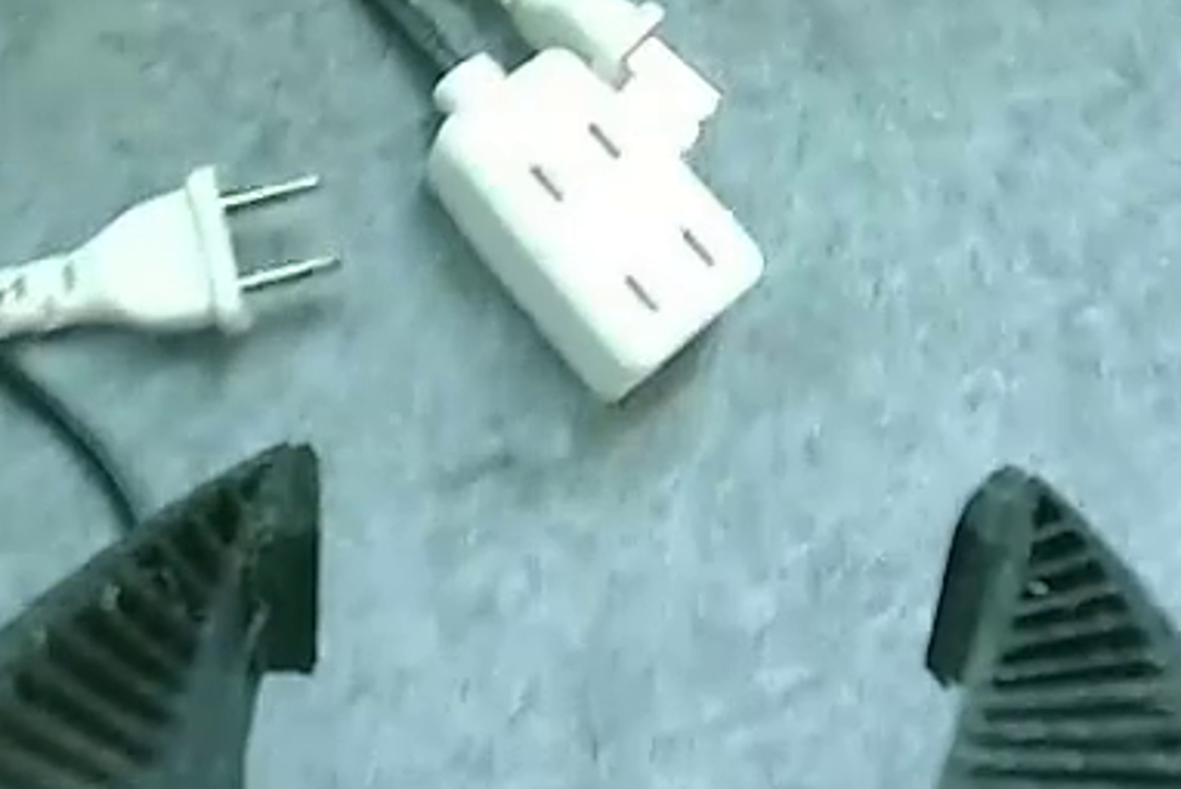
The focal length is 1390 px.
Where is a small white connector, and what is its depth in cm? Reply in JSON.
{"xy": [162, 270], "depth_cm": 21.3}
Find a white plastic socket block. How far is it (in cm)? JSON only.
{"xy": [554, 171], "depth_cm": 21.6}
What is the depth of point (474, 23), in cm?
24.6
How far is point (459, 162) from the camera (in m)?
0.22
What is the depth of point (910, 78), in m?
0.26
